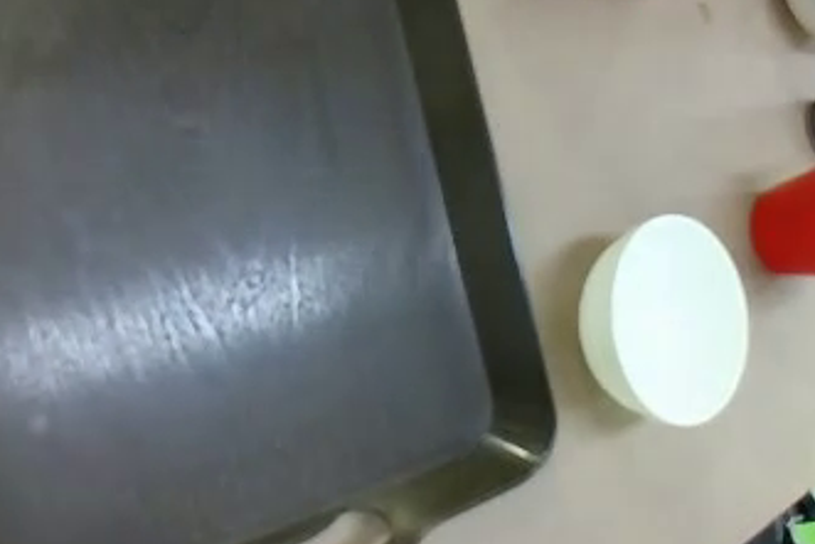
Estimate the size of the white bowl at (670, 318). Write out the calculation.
True size ~ 10.9 cm
Opposite edges: (662, 215), (662, 422)
Size in the image = 422 - 215 = 207 px
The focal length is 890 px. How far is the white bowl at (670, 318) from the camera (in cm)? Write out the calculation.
Distance = focal length * true size / size in the image = 890 * 10.9 / 207 = 46.9 cm
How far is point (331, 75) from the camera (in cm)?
40.6
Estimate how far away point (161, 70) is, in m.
0.35
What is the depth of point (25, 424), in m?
0.29
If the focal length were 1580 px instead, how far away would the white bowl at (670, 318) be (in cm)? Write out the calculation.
Distance = focal length * true size / size in the image = 1580 * 10.9 / 207 = 83.2 cm
